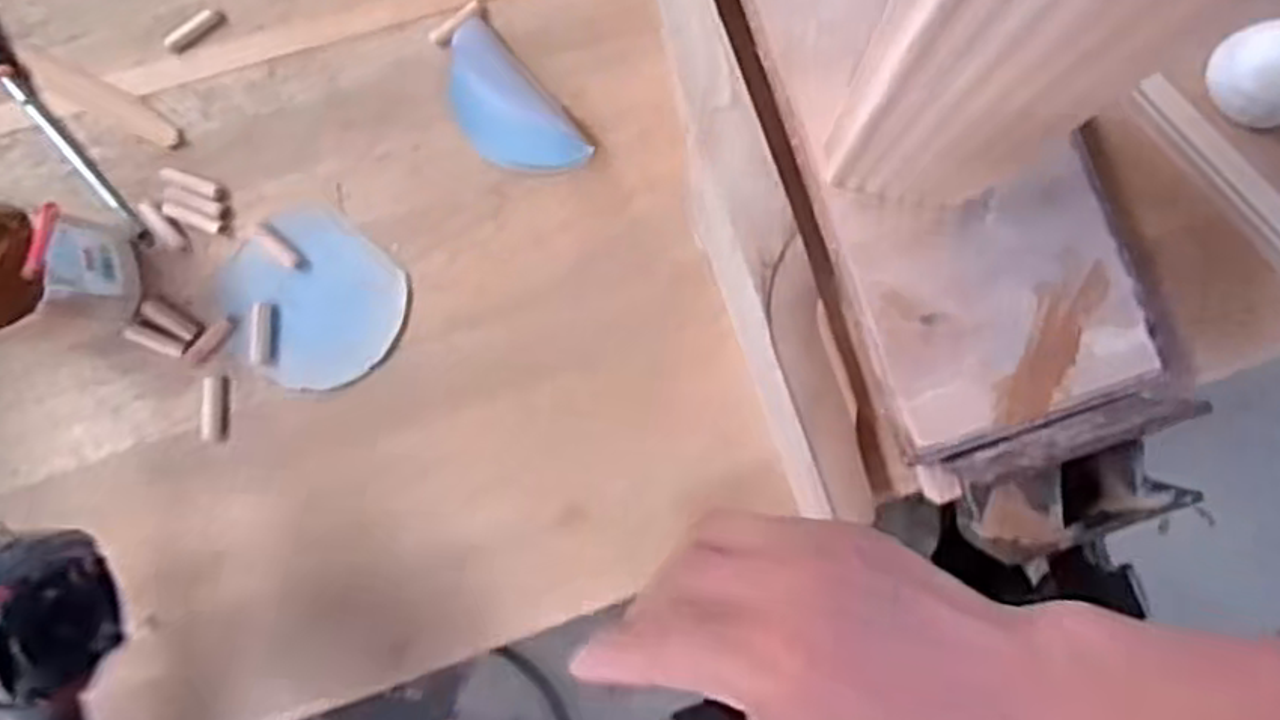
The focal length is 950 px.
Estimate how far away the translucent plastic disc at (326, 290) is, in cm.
61.3
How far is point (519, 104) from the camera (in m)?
0.602
